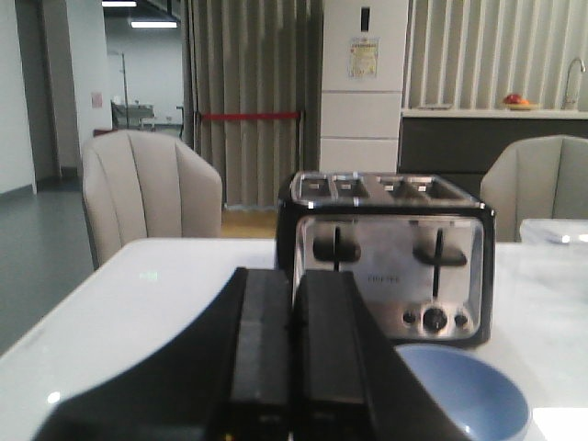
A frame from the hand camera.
**how about the point at (491,192), is it farther than 900 mm from the camera
(Y/N)**
Y.

**The point at (519,409) closer than the point at (379,369)? (Y/N)**
N.

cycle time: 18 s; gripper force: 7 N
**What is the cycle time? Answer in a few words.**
18 seconds

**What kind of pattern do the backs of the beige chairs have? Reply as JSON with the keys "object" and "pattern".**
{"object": "beige chair backs", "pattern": "vertical channels or seams"}

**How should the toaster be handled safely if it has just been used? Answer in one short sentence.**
Let it cool and unplug it before moving it, and keep clear of the hot slots on top.

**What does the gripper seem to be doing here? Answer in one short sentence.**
It seems to be reaching toward the items on the white table, near the toaster.

**The point at (126,348) is how far from the camera?**
541 mm.

**Which lies at a shorter distance from the camera: the blue bowl @ (472,394) or the point at (395,380)?**
The point at (395,380).

